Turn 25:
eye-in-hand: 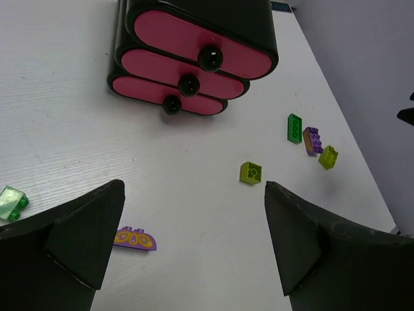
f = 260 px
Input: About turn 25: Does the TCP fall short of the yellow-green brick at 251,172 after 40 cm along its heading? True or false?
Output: false
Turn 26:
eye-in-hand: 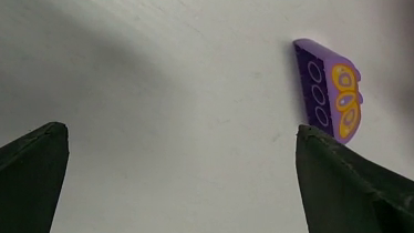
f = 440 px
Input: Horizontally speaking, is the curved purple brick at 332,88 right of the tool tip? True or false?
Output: true
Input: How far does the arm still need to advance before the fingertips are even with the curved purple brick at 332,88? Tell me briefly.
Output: Still 6.9 cm.
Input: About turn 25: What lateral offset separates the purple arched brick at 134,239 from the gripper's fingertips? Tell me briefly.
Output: Just about 7.8 cm to the left.
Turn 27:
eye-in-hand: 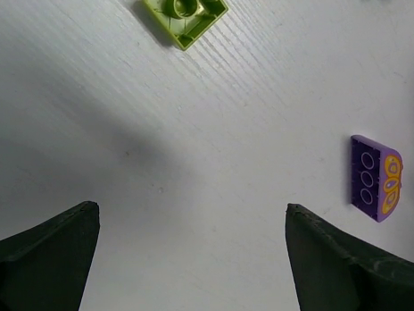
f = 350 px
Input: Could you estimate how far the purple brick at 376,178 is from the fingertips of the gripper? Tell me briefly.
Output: The fingertips are 17.0 cm from the purple brick at 376,178.
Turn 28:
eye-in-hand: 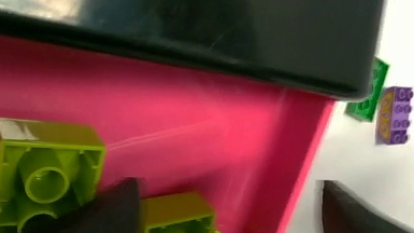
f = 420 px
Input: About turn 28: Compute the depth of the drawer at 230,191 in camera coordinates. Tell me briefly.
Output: That's 20.5 cm.
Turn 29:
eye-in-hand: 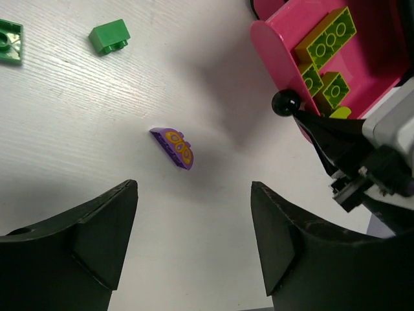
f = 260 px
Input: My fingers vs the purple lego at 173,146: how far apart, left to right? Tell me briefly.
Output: 3.0 cm to the left, more or less.
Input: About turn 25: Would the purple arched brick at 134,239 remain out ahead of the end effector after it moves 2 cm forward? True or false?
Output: true
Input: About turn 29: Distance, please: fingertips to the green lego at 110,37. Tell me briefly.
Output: 19.1 cm, roughly.
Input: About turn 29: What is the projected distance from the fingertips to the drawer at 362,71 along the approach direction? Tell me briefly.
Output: Close to 21.7 cm.
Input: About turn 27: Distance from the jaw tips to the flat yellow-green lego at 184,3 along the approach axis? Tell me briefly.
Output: That'd be 10.2 cm.
